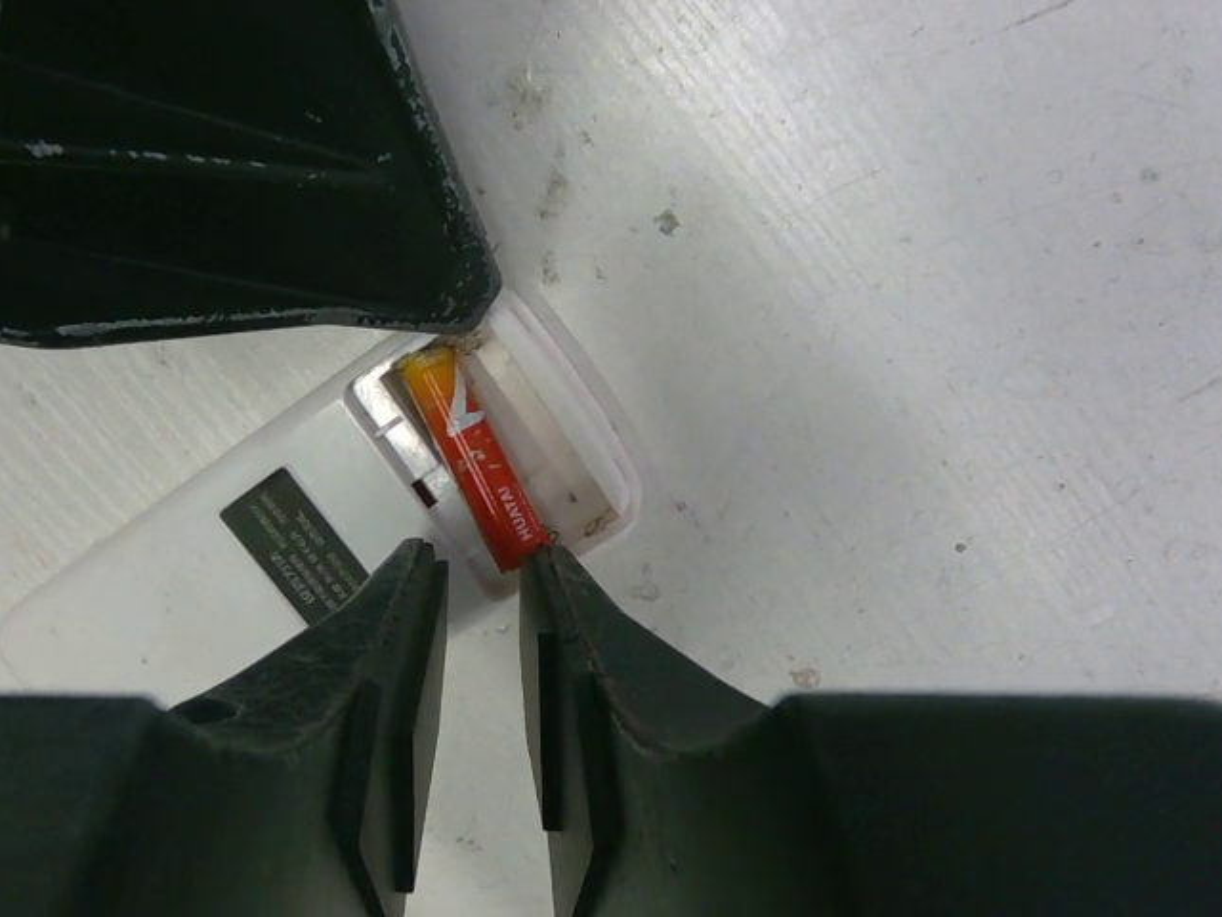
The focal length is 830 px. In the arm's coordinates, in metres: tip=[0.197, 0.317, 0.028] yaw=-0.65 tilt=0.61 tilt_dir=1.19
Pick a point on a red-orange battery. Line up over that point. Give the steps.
Red-orange battery: pixel (432, 373)
Spot straight below the gripper: (487, 541)
Offset right in the picture ~ -0.011 m
Offset up in the picture ~ 0.032 m
Picture right, in the arm's axes = (cos(yaw), sin(yaw)) = (cos(-0.65), sin(-0.65)) = (0.796, -0.605)
Picture up, in the arm's axes = (-sin(yaw), cos(yaw)) = (0.605, 0.796)
Move = offset right * picture right + offset up * picture up = -0.011 * (0.796, -0.605) + 0.032 * (0.605, 0.796) = (0.011, 0.032) m
Target = tip + move = (0.197, 0.317) + (0.011, 0.032) = (0.208, 0.349) m
Distance to move = sqrt(0.011**2 + 0.032**2) = 0.034 m
Already lined up (within 0.02 m)? 0.034 >= 0.02, so no
